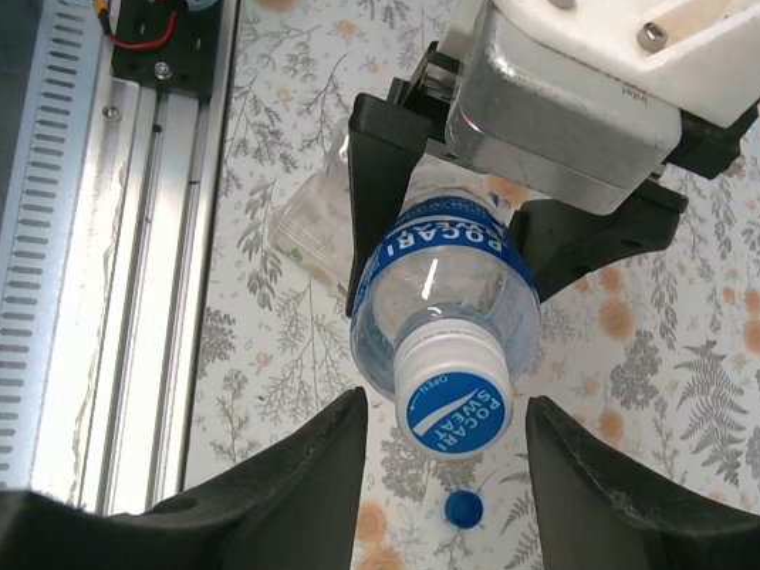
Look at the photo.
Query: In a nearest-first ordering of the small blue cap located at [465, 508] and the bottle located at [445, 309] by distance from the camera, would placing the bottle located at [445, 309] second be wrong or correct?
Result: wrong
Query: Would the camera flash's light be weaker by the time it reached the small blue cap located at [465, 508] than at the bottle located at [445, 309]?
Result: yes
